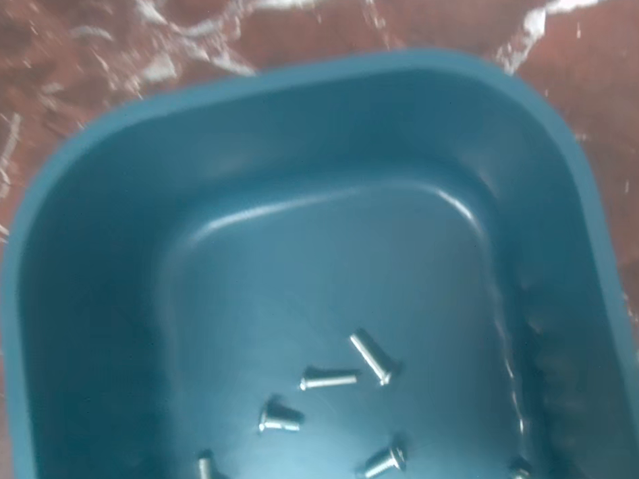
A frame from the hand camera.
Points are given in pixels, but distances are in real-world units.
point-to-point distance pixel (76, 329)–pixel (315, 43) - 14.2 cm.
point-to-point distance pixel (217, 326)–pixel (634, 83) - 20.3 cm.
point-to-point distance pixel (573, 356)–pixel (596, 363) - 1.4 cm.
